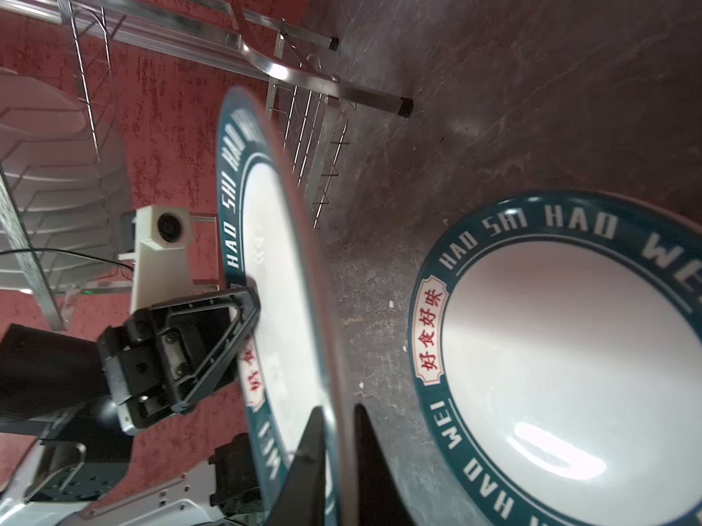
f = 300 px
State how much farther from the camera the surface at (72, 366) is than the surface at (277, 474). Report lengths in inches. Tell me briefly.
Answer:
1.4 inches, approximately.
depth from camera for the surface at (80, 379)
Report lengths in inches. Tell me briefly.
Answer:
Roughly 8.2 inches.
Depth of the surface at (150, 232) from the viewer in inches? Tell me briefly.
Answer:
Estimated at 8.0 inches.
